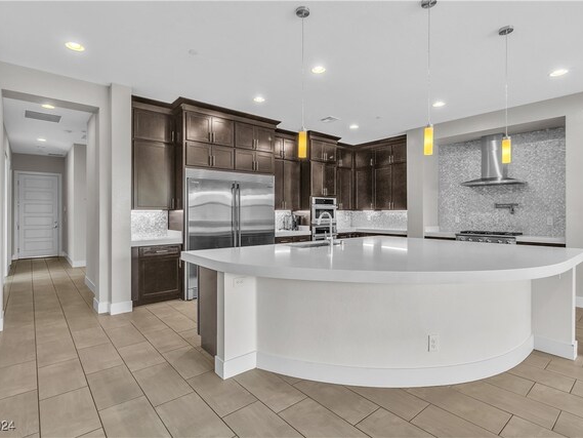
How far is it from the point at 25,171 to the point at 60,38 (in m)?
7.15

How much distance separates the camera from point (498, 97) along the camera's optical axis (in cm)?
453

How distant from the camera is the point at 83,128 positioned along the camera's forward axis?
19.8 ft

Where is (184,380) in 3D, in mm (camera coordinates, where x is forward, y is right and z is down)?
(2404, -781, 1176)

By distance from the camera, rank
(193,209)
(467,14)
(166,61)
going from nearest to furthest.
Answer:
(467,14), (166,61), (193,209)

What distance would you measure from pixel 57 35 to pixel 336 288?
10.7 ft

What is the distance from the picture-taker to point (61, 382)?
2.36m

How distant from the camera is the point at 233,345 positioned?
8.10 feet

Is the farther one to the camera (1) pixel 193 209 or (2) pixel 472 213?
(2) pixel 472 213

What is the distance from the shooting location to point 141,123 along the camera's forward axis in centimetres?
449

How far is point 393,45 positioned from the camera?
3.12 m

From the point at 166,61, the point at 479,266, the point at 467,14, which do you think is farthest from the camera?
the point at 166,61

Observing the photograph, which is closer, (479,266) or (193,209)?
(479,266)

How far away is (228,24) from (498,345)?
3324mm

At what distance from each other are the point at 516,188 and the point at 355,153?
319 cm

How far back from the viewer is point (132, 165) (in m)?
4.39

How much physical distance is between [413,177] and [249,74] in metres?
3.85

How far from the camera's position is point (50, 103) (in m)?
3.82

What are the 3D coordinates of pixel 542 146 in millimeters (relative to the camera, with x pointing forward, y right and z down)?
(5175, 3859, -1119)

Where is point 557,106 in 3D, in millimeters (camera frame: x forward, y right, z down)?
(4576, 3618, -1532)

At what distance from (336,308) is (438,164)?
5.03 m

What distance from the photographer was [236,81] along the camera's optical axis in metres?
3.95

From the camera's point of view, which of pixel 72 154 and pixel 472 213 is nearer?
pixel 472 213
